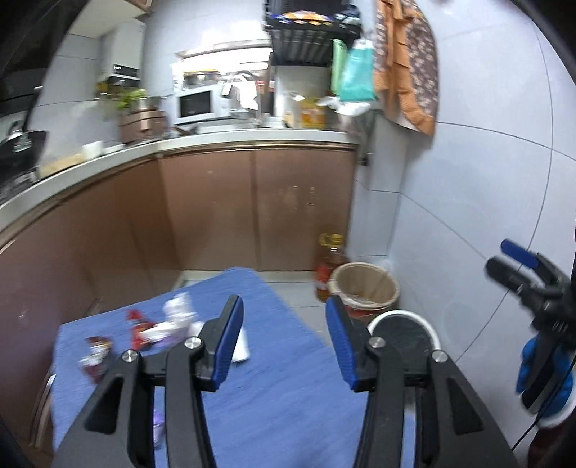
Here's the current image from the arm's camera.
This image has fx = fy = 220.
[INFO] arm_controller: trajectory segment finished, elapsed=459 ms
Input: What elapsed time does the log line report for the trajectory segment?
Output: The log line reports an elapsed time of 459 ms.
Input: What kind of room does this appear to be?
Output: A kitchen
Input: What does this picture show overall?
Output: A gripper's dark fingers reach over a blue surface with several small items on it, with a curved counter, brown cabinet panels and round bins beyond.
Input: Camera-to-blue-covered desk seen at (273, 395) range?
Output: 0.283 meters
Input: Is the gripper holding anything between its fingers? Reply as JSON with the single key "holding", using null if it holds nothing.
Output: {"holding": null}
Input: camera to the surface at (161, 402) distance pls
Output: 0.245 meters
Input: Work out how much farther the surface at (318, 127) lies from the camera than the surface at (394, 95) does.
Output: 0.696 meters
Input: Distance, the surface at (318, 127) to the blue-covered desk seen at (273, 395)?
Output: 1.361 meters
